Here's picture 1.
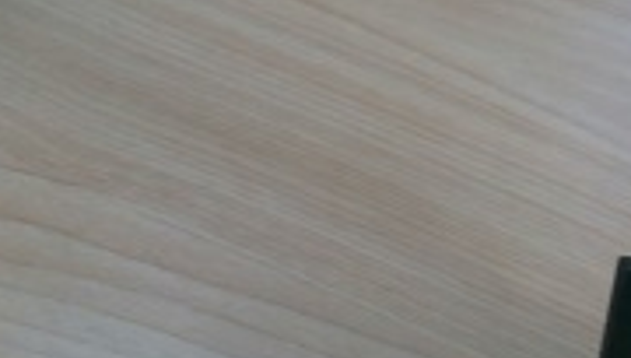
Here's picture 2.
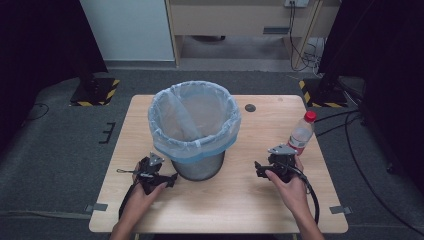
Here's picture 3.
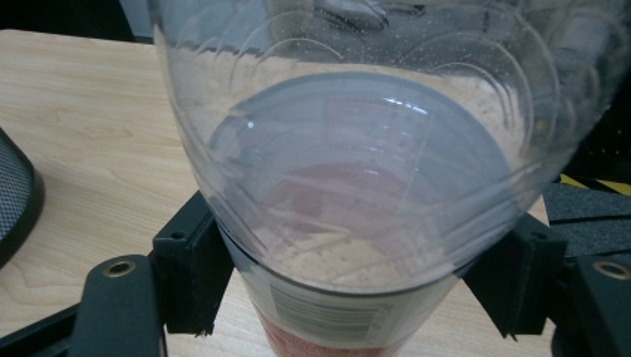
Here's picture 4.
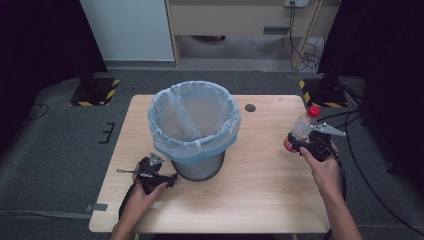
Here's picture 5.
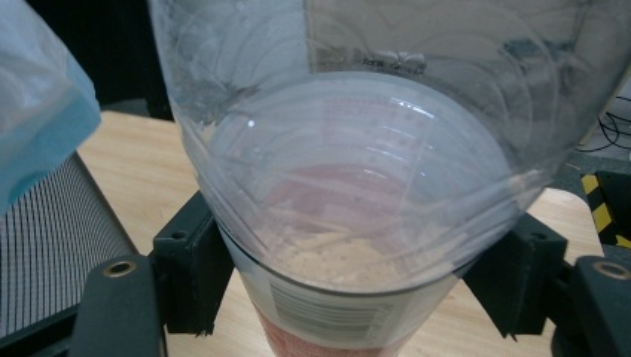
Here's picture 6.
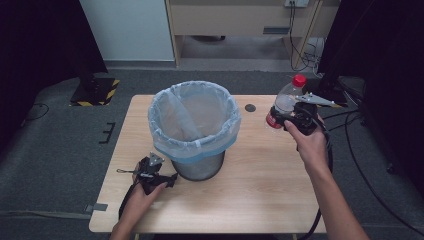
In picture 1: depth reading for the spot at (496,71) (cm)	23.2
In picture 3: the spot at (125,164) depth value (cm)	30.8
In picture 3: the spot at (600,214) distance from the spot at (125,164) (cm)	117.1
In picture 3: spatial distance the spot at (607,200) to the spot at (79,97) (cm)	128.7
